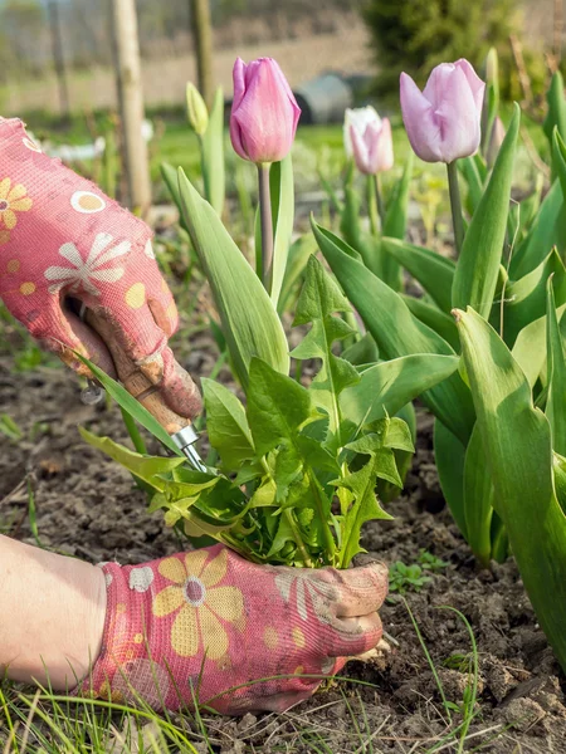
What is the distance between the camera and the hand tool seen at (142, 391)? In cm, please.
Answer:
85.1 cm or so.
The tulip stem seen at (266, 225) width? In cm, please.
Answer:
I'd say 0.6 cm.
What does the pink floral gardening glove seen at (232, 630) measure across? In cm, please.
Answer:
I'd estimate 9.5 cm.
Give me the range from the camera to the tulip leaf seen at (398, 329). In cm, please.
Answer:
85.3 cm, roughly.
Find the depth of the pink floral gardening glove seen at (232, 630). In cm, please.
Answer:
Roughly 81.0 cm.
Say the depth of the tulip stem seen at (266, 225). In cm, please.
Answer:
It's 88.5 cm away.
